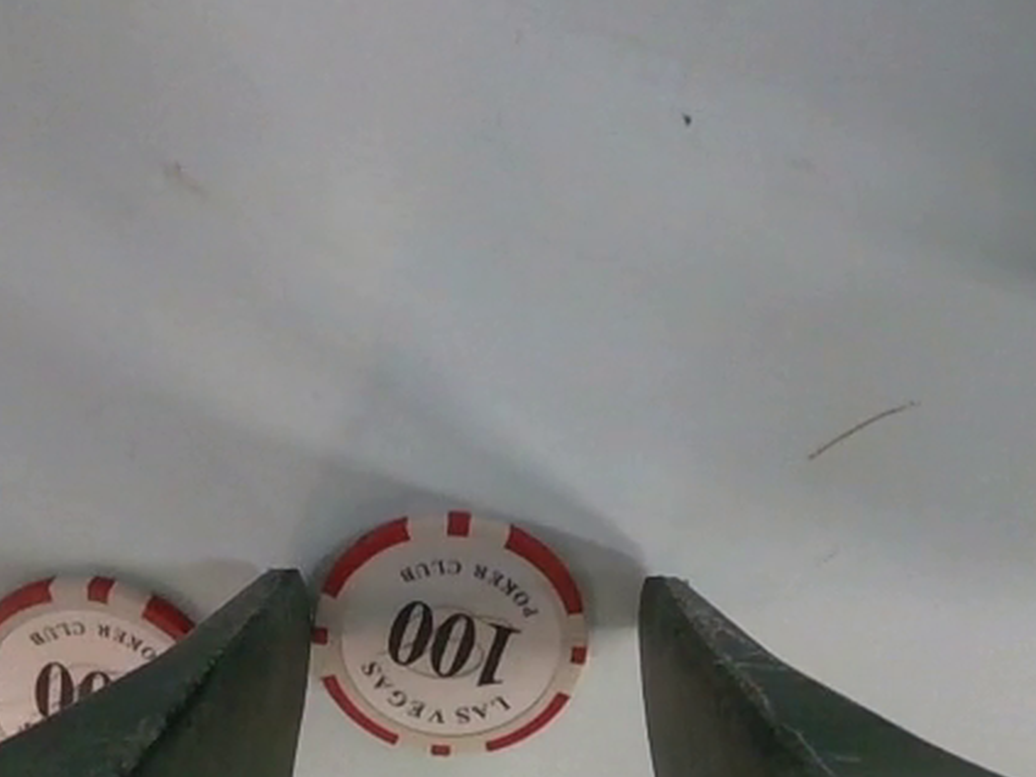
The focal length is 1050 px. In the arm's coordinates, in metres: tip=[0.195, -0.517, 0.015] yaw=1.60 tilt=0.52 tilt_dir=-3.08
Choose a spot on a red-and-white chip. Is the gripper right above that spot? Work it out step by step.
Red-and-white chip: pixel (453, 612)
Where the gripper would land: (462, 585)
Gap right in the image ~ -0.001 m
Gap up in the image ~ -0.005 m
Image right, in the arm's axes = (cos(yaw), sin(yaw)) = (cos(1.60), sin(1.60)) = (-0.029, 1.000)
Image up, in the arm's axes = (-sin(yaw), cos(yaw)) = (-1.000, -0.029)
Move = gap right * image right + gap up * image up = -0.001 * (-0.029, 1.000) + (-0.005) * (-1.000, -0.029) = (0.005, -0.001) m
New position = tip + move = (0.195, -0.517) + (0.005, -0.001) = (0.200, -0.518) m
Length of the move = sqrt(0.005**2 + (-0.001)**2) = 0.005 m
Lined up (within 0.02 m)? 0.005 < 0.02, so yes
